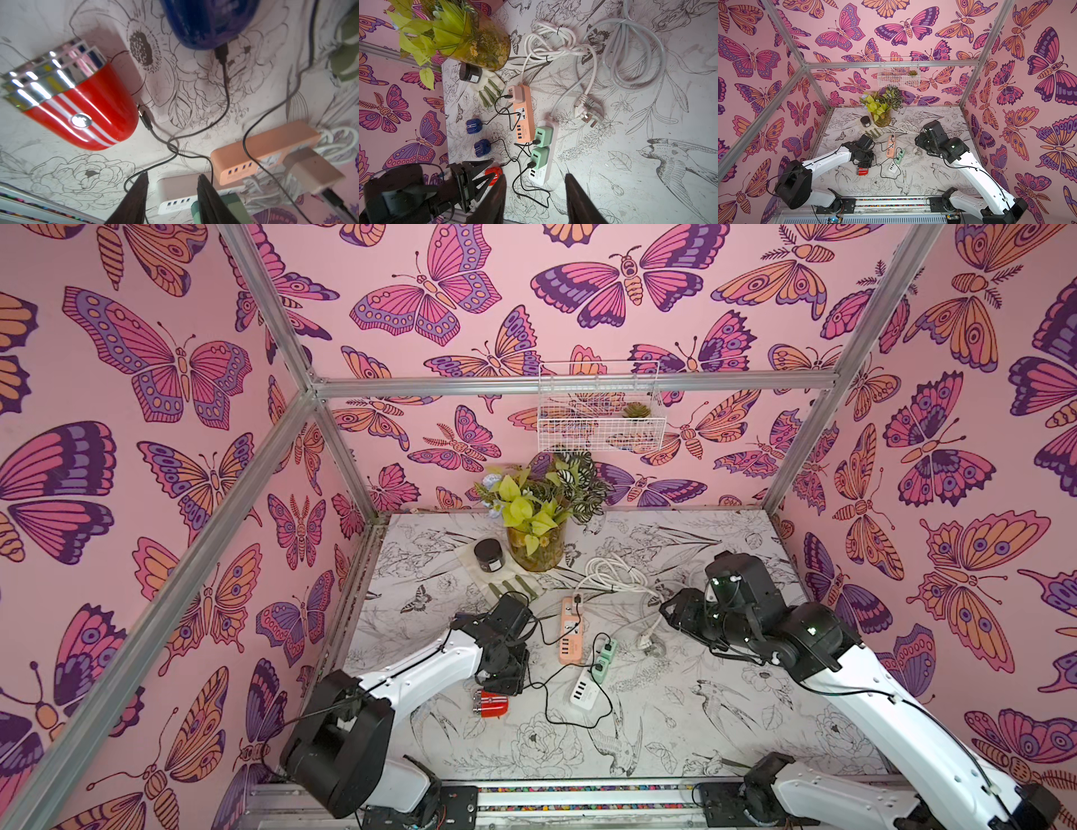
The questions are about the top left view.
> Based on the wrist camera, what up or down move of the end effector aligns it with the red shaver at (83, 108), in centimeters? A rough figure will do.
up by 6cm
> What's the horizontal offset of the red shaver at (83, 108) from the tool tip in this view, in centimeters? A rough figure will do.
left by 5cm
